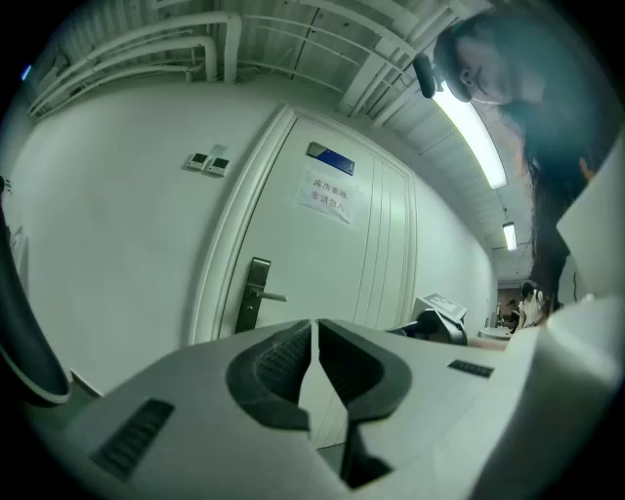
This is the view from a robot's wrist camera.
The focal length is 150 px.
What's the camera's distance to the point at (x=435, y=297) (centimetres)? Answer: 18 cm
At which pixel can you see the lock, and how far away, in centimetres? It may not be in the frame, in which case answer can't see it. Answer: (x=255, y=294), 48 cm
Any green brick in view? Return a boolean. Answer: False
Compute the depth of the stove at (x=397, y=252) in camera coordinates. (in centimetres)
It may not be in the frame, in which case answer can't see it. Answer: can't see it
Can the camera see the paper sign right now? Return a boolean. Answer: True
